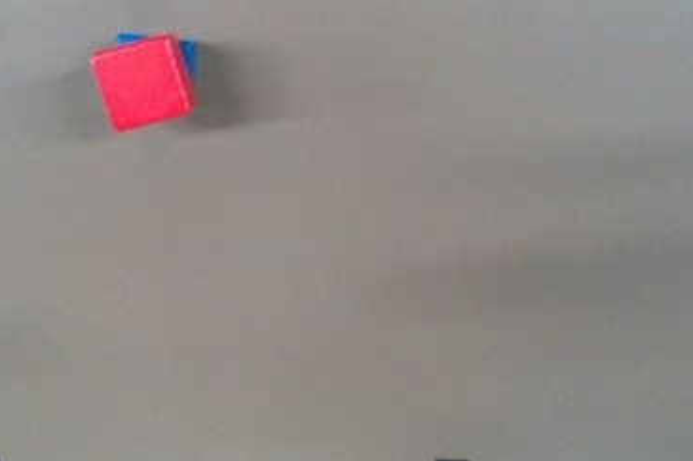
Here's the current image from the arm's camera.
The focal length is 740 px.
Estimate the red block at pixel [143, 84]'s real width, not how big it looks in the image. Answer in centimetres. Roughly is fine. roughly 5 cm
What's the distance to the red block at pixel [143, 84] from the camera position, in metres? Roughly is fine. I'd estimate 0.44 m.
